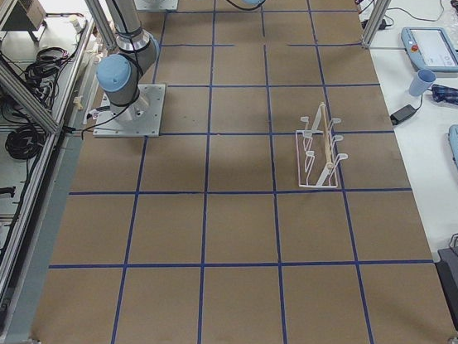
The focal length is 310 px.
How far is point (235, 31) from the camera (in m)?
1.462
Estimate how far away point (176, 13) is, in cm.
152.6
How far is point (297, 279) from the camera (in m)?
0.923
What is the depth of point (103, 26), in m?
1.294
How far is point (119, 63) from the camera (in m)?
1.036
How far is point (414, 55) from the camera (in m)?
1.443
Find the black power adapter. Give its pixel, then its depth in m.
(407, 111), 1.299 m
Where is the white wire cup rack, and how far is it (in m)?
(318, 159), 1.118 m
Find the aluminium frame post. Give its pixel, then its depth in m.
(383, 5), 1.218 m
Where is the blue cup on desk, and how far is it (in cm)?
(424, 78), 130.8 cm
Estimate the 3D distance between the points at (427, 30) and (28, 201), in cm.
234.6
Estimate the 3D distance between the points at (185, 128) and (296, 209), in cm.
52.1
